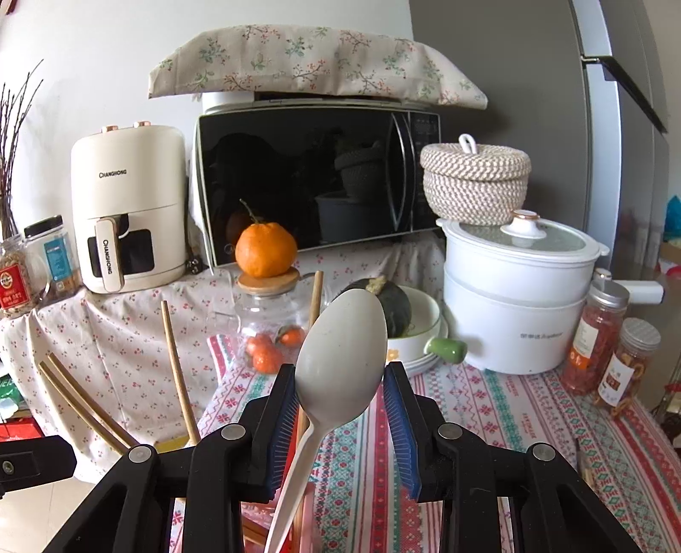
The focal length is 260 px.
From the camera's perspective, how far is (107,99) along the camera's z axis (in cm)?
50.6

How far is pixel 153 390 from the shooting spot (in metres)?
0.522

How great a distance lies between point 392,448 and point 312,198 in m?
0.406

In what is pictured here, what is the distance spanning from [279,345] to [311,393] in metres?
0.354

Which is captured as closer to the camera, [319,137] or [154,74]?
[154,74]

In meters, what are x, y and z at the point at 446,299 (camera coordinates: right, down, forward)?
(0.154, 0.019, 0.432)

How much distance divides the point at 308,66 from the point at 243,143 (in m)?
0.164

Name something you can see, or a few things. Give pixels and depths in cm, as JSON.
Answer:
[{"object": "chopsticks", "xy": [179, 374], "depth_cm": 17.1}, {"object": "white spoon", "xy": [341, 362], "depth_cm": 10.9}]

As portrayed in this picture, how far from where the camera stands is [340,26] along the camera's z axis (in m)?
0.695

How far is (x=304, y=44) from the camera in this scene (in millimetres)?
383

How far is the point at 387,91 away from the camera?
46.8cm

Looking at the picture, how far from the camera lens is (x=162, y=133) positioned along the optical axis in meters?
0.436

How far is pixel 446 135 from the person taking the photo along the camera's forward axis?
0.649 metres

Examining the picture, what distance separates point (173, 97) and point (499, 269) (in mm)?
810

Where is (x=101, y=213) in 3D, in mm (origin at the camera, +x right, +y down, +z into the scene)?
(-411, -125, 401)

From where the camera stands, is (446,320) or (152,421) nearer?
(446,320)

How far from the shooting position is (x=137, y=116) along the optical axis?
1.857 ft

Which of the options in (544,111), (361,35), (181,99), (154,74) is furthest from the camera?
(181,99)
